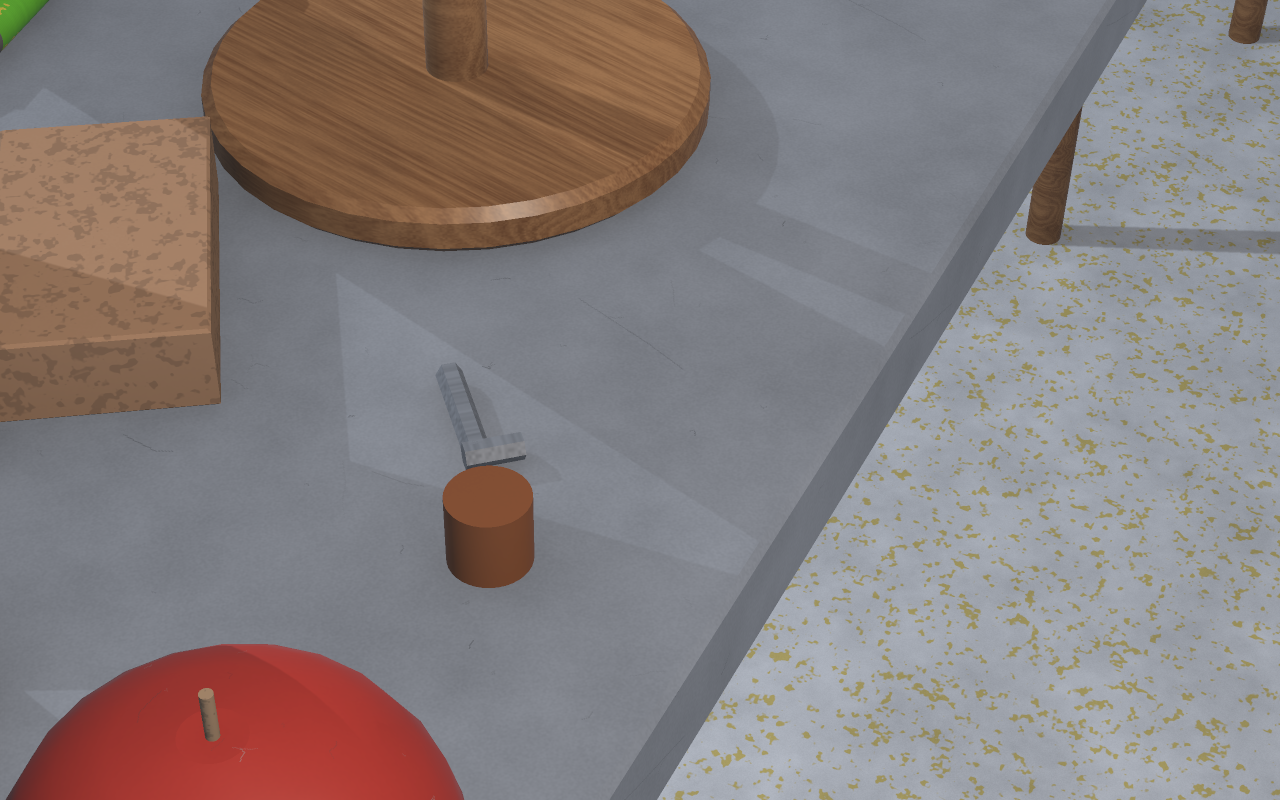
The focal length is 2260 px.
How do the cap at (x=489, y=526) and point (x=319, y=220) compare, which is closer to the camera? the cap at (x=489, y=526)
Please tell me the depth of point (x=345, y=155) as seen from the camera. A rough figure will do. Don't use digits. sixty-one centimetres
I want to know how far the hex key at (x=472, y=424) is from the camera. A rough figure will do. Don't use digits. fifty-four centimetres
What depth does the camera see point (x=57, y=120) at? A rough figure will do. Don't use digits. sixty-four centimetres
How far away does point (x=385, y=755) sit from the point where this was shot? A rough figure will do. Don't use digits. thirty-eight centimetres
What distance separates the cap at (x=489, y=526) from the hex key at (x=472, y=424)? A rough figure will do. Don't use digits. five centimetres
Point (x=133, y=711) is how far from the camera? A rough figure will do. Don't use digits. thirty-eight centimetres
